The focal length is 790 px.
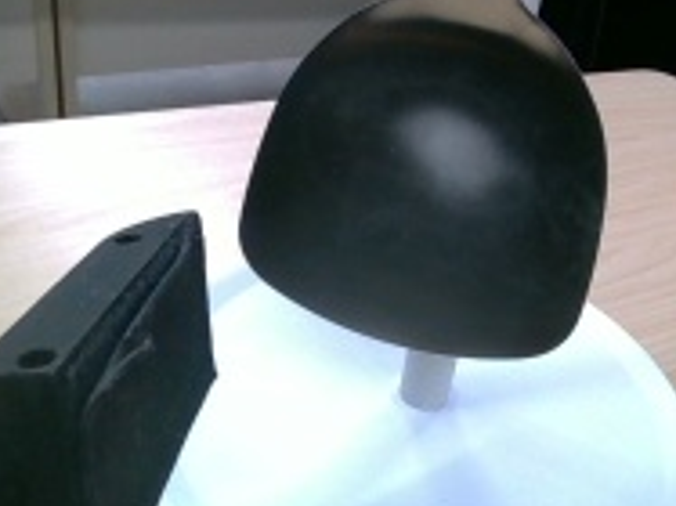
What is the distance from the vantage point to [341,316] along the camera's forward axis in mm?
169

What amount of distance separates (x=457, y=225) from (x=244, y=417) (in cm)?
15.1

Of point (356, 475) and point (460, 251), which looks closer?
point (460, 251)

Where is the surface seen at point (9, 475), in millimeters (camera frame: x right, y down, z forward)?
(-28, 19, 71)

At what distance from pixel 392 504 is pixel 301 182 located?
0.133 metres

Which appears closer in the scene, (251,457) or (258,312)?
(251,457)

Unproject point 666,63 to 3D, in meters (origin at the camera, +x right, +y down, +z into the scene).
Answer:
(0.636, -0.366, 1.444)

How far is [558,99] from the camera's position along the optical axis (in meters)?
0.159

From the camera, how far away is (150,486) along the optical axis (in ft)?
0.278

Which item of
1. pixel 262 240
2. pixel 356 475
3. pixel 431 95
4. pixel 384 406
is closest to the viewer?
pixel 431 95

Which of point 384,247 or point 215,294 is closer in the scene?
point 384,247

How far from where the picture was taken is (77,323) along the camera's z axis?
75 millimetres

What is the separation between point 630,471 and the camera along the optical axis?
275mm

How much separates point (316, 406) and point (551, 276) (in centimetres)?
14.5

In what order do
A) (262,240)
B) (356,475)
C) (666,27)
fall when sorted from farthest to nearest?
(666,27), (356,475), (262,240)

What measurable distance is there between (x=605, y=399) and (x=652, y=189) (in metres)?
0.231

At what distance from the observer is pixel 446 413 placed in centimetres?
29.1

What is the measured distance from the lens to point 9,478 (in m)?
0.071

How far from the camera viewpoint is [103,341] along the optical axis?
0.074 m

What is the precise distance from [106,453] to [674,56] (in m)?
1.554

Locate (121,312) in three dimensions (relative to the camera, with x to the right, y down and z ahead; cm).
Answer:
(-2.1, 0.6, 7.9)

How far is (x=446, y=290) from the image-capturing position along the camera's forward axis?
159mm

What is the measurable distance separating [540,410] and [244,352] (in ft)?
0.378
